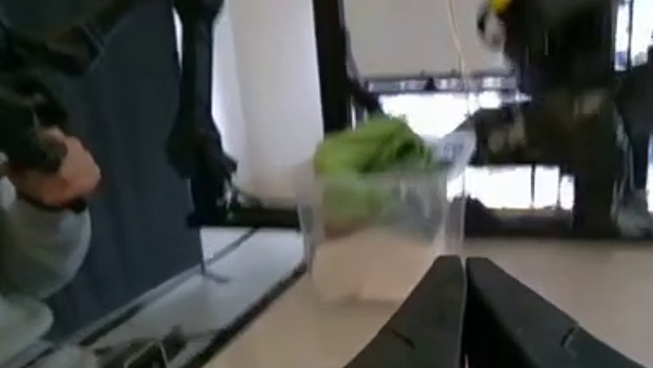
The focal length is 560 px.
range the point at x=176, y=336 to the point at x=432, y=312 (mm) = 518
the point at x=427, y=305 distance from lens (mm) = 79
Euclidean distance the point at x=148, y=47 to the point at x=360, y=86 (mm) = 2037
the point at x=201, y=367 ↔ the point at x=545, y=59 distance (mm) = 403
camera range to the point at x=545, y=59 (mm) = 400
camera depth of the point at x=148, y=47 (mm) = 2597
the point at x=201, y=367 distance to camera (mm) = 532
